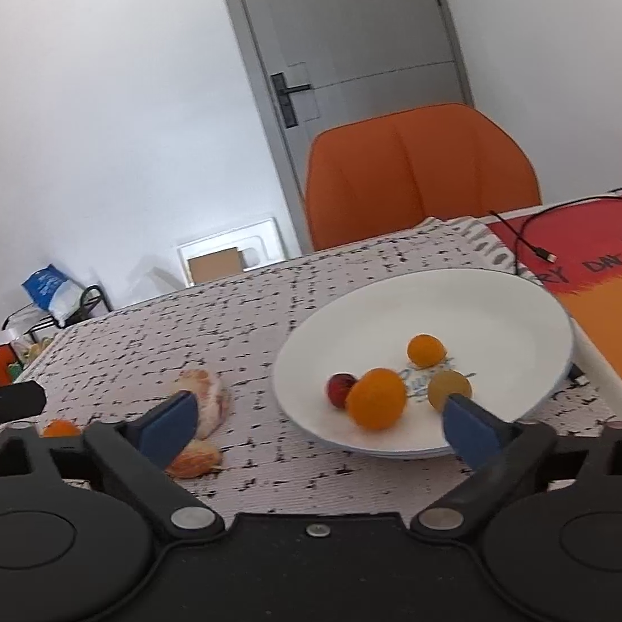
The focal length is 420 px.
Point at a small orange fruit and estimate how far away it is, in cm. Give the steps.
Location: (377, 400)
Endpoints: (356, 423), (399, 377)
Size in the image = √((399 - 356)² + (423 - 377)²) = 63 px
True size ≈ 3.6 cm
Distance from the camera = focal length × true size / size in the image = 420 × 3.6 / 63 = 24.0 cm
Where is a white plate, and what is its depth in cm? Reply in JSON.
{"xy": [505, 334], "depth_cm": 28.7}
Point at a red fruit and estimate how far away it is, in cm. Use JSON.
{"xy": [333, 387], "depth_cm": 27.2}
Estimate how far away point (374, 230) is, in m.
0.79
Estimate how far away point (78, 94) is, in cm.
154.0
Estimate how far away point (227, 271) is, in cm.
183.7
